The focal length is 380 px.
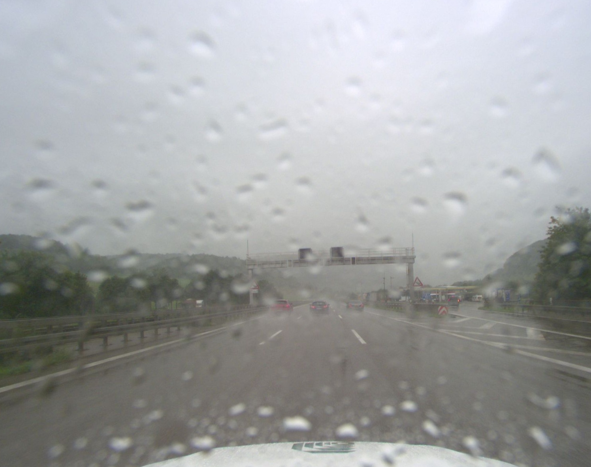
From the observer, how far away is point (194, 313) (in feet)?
76.9

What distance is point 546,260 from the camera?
34119 mm

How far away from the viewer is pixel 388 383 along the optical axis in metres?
6.50

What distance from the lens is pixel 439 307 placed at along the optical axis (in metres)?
29.8

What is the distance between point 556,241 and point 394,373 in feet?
113

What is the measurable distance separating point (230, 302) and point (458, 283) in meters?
23.0

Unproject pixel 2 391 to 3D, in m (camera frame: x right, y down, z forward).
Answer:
(-5.25, 2.84, 6.88)

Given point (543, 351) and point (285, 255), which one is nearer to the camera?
point (543, 351)

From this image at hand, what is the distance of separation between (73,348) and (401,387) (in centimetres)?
873

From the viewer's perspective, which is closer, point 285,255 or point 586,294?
point 586,294

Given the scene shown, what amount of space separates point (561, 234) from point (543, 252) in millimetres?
3831

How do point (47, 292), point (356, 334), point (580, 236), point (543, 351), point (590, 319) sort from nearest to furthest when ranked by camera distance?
point (543, 351) → point (356, 334) → point (590, 319) → point (580, 236) → point (47, 292)

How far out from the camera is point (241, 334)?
3998 centimetres

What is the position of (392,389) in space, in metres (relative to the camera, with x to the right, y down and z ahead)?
(1.62, 2.54, 5.91)

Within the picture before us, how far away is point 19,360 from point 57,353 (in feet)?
2.96

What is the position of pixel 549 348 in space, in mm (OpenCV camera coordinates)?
(7449, 3283, 10344)

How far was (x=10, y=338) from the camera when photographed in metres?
9.50

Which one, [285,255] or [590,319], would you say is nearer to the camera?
[590,319]

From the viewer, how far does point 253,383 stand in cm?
684

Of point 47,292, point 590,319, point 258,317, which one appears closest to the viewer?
point 590,319

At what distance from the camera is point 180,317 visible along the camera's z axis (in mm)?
19970

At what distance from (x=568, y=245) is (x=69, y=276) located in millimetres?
67907

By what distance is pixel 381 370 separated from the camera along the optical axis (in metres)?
7.63
